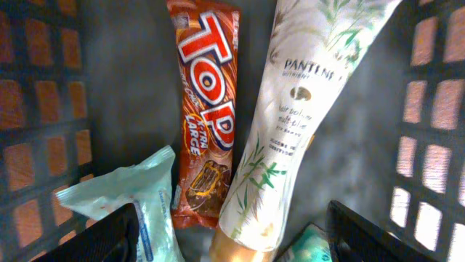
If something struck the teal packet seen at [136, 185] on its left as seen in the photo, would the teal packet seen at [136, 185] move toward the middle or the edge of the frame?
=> The middle
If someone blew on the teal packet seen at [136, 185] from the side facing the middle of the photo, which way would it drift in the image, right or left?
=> Left
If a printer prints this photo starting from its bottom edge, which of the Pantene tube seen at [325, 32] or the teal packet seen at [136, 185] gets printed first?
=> The teal packet
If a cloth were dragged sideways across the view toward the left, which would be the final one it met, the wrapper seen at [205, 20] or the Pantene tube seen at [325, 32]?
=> The wrapper
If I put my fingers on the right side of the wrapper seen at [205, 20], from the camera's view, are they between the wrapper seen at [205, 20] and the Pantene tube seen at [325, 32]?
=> Yes
